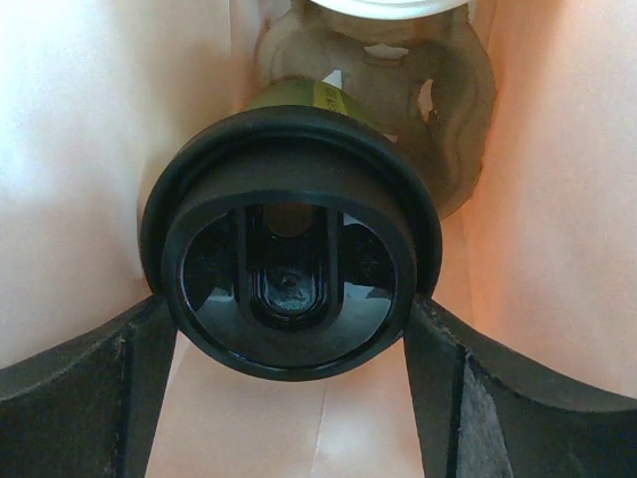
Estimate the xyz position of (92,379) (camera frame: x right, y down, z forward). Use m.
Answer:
(-0.042, 0.026, 0.090)

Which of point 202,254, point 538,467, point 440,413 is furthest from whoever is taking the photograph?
point 202,254

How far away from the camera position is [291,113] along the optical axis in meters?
0.129

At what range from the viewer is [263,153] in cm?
12.8

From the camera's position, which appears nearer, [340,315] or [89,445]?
[89,445]

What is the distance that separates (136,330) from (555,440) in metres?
0.089

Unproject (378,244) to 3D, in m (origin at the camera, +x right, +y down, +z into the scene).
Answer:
(0.016, 0.002, 0.130)

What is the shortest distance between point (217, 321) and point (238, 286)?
1.4 cm

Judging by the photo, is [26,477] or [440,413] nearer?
[26,477]

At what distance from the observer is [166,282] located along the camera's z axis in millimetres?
133

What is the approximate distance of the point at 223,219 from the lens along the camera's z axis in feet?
0.415

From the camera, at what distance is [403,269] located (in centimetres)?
13.0

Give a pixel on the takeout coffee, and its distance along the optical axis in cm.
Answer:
(291, 257), 13.6 cm

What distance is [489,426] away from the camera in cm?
8.1

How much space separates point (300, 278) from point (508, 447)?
77mm

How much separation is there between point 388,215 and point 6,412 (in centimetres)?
8.8

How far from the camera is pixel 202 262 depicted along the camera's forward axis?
0.133 meters

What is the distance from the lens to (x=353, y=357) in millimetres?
144
